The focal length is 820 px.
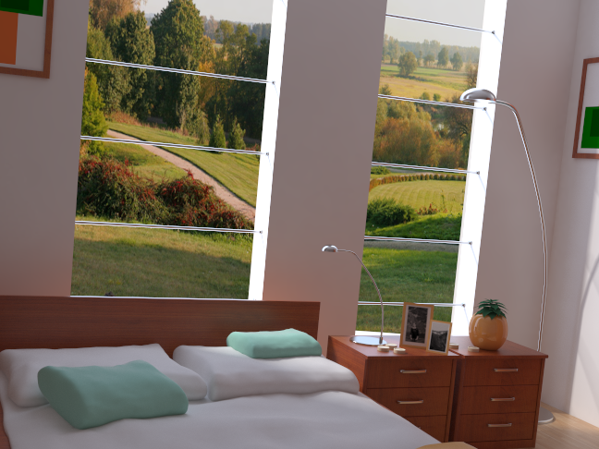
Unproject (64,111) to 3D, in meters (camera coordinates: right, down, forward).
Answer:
(-1.00, -0.48, 3.44)

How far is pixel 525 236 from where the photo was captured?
444cm

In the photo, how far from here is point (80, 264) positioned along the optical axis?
5.58m

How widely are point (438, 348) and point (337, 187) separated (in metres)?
0.95

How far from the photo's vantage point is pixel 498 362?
359 cm

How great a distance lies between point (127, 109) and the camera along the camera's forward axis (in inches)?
221

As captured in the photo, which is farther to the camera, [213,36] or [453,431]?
[213,36]

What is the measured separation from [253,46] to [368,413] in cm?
358

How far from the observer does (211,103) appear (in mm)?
5814

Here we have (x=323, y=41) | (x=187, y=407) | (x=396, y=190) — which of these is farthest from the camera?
(x=396, y=190)

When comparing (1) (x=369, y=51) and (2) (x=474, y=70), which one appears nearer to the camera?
(1) (x=369, y=51)

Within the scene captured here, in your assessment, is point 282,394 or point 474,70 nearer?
point 282,394

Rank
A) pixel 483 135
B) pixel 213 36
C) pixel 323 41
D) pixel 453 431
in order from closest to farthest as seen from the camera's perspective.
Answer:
pixel 453 431 < pixel 323 41 < pixel 483 135 < pixel 213 36

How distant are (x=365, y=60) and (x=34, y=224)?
1724mm

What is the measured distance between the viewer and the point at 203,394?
293cm

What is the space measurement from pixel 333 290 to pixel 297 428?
1406 mm

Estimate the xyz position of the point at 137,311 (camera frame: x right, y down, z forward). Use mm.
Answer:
(-677, 365, 3394)

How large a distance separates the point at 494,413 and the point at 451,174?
2.83m

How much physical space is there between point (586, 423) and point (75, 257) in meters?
3.38

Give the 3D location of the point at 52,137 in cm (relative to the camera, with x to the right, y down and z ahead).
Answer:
(-104, -37, 343)

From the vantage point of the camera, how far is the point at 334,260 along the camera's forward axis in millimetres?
4009

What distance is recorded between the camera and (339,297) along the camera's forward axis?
4038mm

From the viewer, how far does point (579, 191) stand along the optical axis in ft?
14.3
